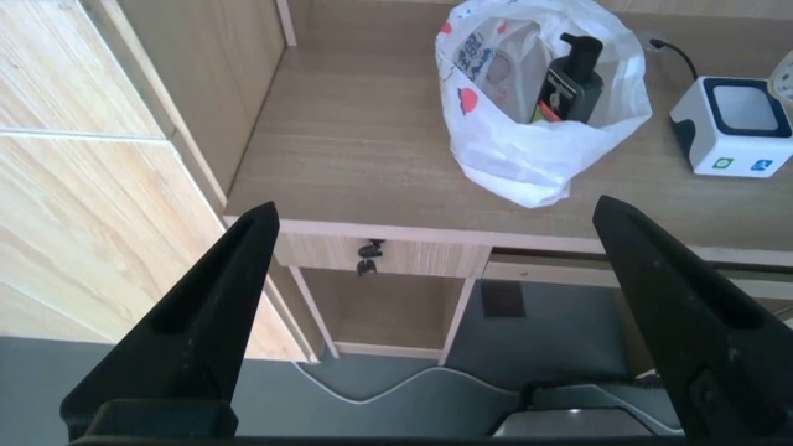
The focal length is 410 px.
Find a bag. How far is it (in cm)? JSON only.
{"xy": [522, 156], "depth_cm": 43.1}
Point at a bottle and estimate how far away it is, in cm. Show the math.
Location: (571, 91)
Edges: (548, 73), (600, 93)
Span in the image = √((600 - 548)² + (93 - 73)²) = 56 px
Actual span ≈ 6.2 cm
Depth = focal length · actual span / span in the image = 410 · 6.2 / 56 = 45.4 cm
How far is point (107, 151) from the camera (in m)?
0.386
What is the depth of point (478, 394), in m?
1.032
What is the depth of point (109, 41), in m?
0.293
